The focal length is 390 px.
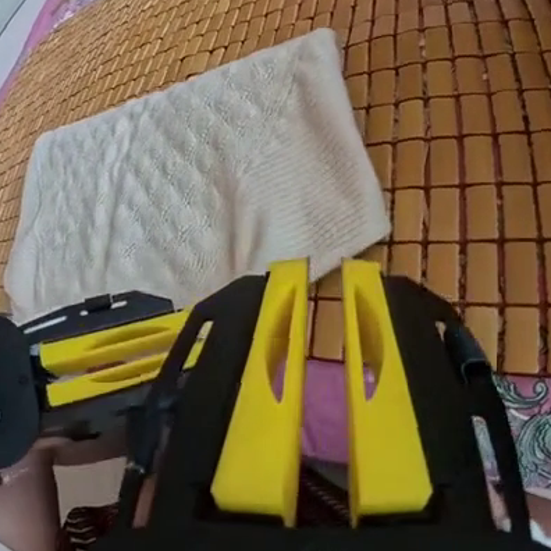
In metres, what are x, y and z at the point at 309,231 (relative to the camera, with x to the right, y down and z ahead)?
(0.026, -0.034, 0.299)

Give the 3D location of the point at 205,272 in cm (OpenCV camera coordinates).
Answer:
(-6.1, -0.3, 33.9)

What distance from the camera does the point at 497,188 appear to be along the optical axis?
24.5 centimetres

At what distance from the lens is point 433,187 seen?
0.885ft

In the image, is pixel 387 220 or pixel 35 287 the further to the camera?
pixel 35 287

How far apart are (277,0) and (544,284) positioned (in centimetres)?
48.1

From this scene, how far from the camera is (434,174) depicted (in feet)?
0.888

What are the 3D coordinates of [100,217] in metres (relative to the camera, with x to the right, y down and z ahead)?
(-0.210, -0.067, 0.446)

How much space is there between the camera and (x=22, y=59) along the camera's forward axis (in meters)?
1.130

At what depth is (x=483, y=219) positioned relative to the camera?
9.60 inches

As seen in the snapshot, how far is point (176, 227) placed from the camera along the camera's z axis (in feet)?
1.220

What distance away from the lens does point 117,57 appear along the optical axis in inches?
25.01

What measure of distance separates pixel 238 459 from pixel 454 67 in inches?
13.70

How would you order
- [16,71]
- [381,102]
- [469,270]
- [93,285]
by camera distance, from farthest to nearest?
[16,71]
[93,285]
[381,102]
[469,270]

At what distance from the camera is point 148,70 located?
555mm

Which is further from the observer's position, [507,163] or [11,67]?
[11,67]

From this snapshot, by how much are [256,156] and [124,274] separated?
0.580 feet

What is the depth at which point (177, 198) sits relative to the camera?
384mm

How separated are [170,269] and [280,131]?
16.1cm

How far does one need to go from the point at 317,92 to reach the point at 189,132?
0.152m

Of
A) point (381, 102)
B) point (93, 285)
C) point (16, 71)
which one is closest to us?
point (381, 102)

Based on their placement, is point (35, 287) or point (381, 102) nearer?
point (381, 102)

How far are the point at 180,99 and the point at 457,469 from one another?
1.581 ft
